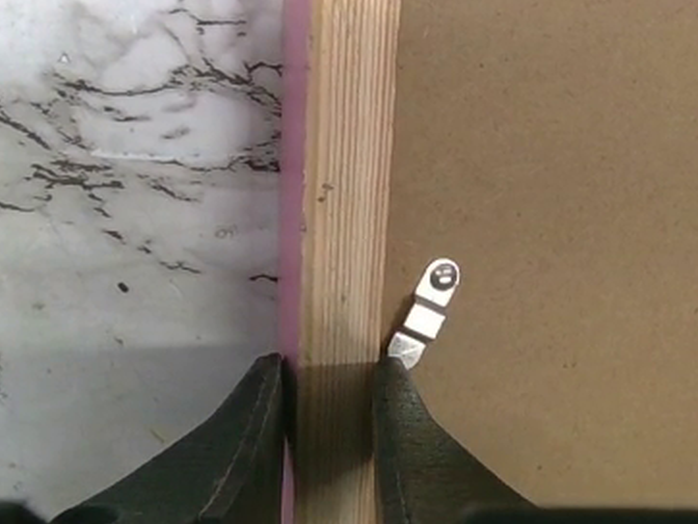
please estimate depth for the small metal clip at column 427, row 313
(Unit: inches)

Estimated at 5.9 inches.

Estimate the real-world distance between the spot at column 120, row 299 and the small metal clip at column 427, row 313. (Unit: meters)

Approximately 0.059 meters.

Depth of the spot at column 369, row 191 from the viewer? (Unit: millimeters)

Depth: 130 millimeters.

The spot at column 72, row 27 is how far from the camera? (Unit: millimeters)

Approximately 129 millimeters.

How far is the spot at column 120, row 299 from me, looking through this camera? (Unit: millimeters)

143 millimeters.

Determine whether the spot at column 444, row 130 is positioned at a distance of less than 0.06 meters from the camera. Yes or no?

No.

